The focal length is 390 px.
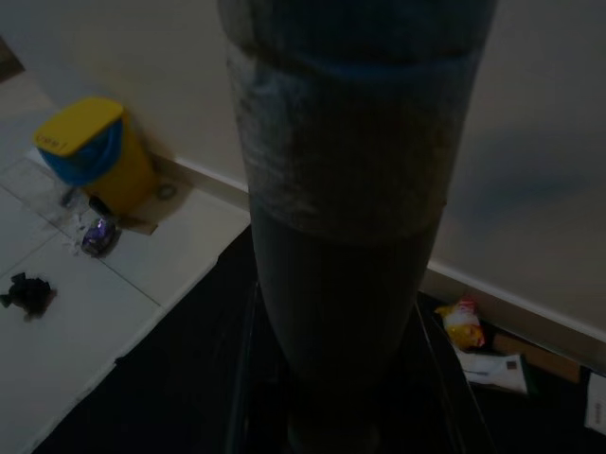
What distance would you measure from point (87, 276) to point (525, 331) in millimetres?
1007

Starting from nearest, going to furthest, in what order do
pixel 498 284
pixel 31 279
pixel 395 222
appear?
pixel 395 222 → pixel 498 284 → pixel 31 279

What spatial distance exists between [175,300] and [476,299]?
66.0cm

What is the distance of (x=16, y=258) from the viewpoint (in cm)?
104.9

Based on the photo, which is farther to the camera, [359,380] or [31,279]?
[31,279]

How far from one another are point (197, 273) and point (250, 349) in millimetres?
927

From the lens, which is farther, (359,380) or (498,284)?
(498,284)

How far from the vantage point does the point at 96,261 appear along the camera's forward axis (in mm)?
1011

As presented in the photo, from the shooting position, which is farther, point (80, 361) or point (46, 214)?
point (46, 214)

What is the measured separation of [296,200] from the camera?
58 millimetres

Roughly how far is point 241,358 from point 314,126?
0.038 meters

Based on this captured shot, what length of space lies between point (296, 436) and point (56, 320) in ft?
3.389

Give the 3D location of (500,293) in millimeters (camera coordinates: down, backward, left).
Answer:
(128, -714, -361)

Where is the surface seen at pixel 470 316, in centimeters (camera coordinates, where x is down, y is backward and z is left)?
(17.5, -73.6, -31.4)

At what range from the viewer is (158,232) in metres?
1.056

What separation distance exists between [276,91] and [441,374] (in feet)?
0.175

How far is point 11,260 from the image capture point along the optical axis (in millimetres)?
1048

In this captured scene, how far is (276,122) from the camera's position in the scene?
0.054m

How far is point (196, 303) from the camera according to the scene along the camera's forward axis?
2.937ft

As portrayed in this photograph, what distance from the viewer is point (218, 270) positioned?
949 millimetres

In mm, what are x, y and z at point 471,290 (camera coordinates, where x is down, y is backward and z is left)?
(128, -746, -320)

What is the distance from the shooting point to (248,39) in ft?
0.163

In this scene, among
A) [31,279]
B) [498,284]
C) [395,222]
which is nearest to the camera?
[395,222]
